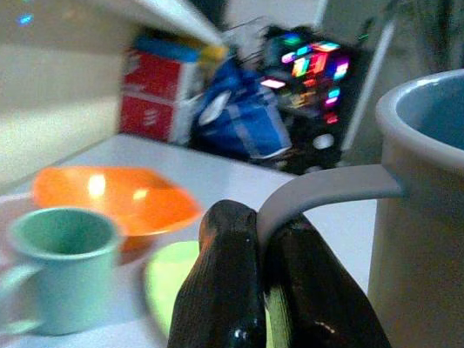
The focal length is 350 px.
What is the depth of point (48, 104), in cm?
56.7
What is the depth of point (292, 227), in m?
0.076
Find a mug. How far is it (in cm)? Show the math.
Pixel: (65, 246)
Opposite edges: (43, 333), (68, 207)
Apparent size = sqrt((68 - 43)^2 + (333 - 207)^2) = 128 px
Real size: about 10.4 cm
Distance = focal length * real size / apparent size = 350 * 10.4 / 128 = 28.4 cm
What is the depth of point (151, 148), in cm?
80.9
